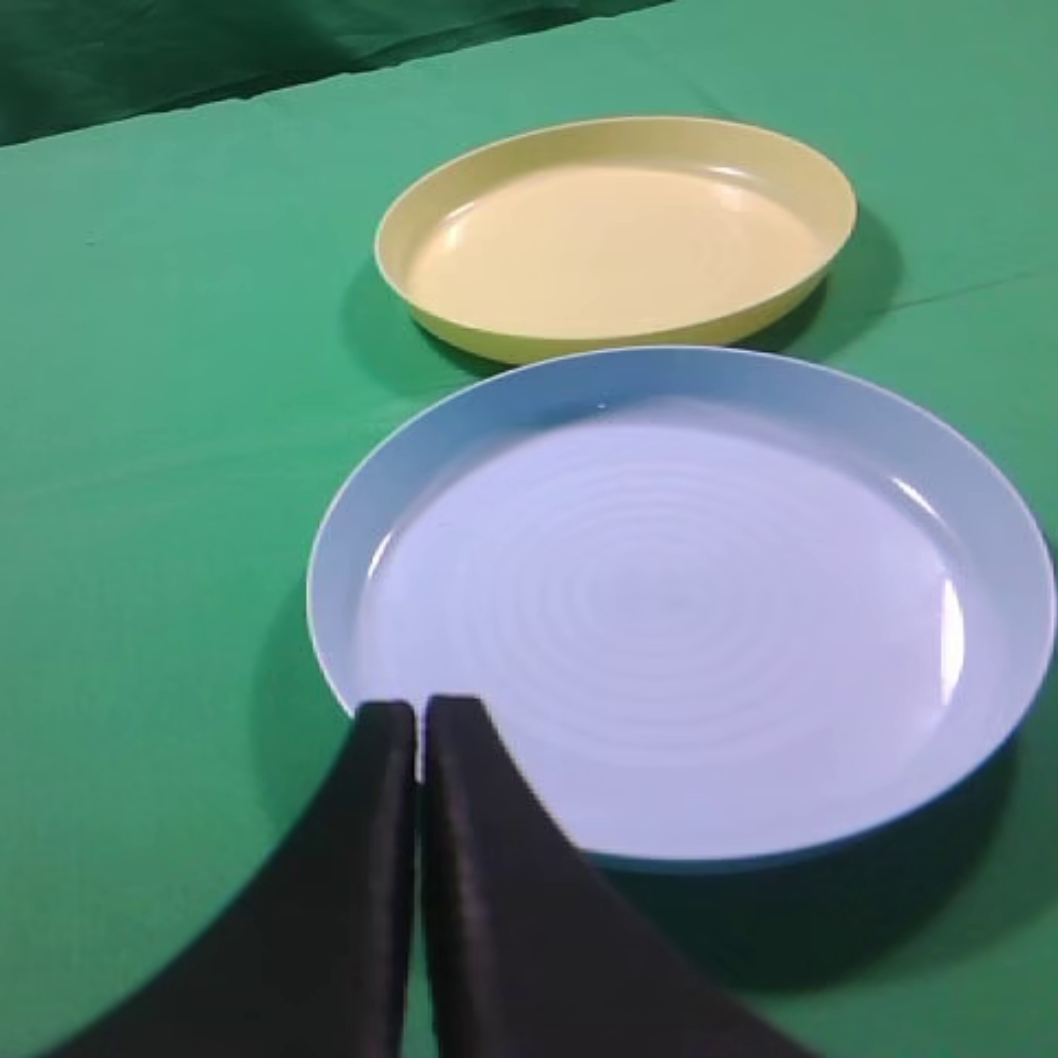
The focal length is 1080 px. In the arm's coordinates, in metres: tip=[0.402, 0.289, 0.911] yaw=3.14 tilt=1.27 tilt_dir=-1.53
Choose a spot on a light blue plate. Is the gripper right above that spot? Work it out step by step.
Light blue plate: at (997, 662)
Spot straight below the gripper: below the picture
Gap right in the picture ≈ 0.131 m
Gap up in the picture ≈ 0.113 m
Picture right, in the arm's axes = (cos(yaw), sin(yaw)) = (cos(3.14), sin(3.14)) = (-1.000, 0.002)
Picture up, in the arm's axes = (-sin(yaw), cos(yaw)) = (-0.002, -1.000)
Move = gap right * picture right + gap up * picture up = 0.131 * (-1.000, 0.002) + 0.113 * (-0.002, -1.000) = (-0.131, -0.113) m
Target = tip + move = (0.402, 0.289) + (-0.131, -0.113) = (0.271, 0.176) m
Distance to move = sqrt((-0.131)^2 + (-0.113)^2) = 0.173 m
Lined up (within 0.02 m)? 0.173 >= 0.02, so no
